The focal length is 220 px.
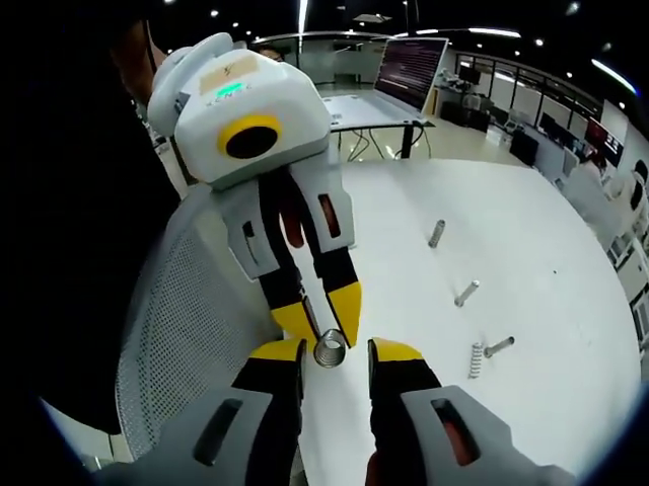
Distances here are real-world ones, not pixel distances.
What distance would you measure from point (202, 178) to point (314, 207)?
6.6 centimetres

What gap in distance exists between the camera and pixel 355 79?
14.201ft

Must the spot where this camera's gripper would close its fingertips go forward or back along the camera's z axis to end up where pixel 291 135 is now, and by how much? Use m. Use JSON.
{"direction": "back", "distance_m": 0.042}

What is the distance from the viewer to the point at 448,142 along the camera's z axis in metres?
2.742

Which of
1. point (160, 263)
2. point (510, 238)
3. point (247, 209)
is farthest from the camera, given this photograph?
point (510, 238)

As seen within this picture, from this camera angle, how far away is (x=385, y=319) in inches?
10.80

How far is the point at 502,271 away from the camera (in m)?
0.310

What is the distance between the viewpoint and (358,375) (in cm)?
22.6

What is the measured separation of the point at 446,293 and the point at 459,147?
11.097 ft

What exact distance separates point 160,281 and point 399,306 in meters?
0.301

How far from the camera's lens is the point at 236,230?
0.121 meters

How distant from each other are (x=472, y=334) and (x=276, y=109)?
335 millimetres

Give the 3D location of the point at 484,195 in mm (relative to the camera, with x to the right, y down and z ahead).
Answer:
(414, -141, 469)

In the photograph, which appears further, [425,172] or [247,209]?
[425,172]

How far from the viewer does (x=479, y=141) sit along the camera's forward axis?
9.883 feet

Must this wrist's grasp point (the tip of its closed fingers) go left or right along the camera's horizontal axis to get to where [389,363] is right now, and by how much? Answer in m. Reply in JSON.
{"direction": "right", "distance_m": 0.020}

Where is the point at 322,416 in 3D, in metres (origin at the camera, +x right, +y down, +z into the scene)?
(-0.011, 0.196, 0.192)

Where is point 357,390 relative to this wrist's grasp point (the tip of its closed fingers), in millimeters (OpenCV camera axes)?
(25, 108, 88)

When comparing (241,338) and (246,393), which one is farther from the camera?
(241,338)

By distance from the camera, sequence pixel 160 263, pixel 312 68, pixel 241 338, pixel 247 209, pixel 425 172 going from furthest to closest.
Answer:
pixel 312 68, pixel 425 172, pixel 241 338, pixel 160 263, pixel 247 209

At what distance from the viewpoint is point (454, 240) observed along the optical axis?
0.365 metres

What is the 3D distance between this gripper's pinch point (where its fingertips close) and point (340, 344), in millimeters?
2

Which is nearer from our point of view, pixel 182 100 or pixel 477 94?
pixel 182 100

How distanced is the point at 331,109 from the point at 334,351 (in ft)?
1.953

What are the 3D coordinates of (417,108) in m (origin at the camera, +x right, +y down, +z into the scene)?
(0.211, -0.347, 0.425)

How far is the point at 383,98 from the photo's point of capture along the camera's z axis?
0.568 m

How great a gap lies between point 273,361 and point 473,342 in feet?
0.941
